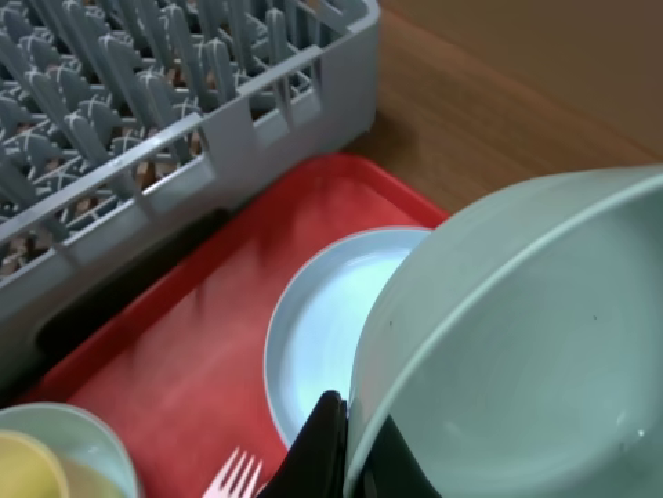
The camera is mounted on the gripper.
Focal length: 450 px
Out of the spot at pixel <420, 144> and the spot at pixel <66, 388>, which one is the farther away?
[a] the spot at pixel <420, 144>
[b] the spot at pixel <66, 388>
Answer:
[a]
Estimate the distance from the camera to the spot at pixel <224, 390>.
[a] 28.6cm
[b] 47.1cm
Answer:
[a]
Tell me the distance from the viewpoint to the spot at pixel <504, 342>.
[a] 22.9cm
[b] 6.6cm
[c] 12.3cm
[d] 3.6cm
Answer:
[c]
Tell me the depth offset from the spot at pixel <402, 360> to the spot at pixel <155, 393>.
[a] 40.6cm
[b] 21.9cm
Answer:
[b]
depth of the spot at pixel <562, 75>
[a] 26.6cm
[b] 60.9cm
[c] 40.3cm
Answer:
[c]
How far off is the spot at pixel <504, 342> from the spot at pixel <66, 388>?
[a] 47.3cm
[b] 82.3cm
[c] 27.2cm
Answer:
[c]
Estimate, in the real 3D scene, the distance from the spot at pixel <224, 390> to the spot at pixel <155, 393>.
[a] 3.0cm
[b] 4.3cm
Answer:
[b]
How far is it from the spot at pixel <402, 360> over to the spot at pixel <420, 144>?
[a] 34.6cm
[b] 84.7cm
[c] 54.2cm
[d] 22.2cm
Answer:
[a]
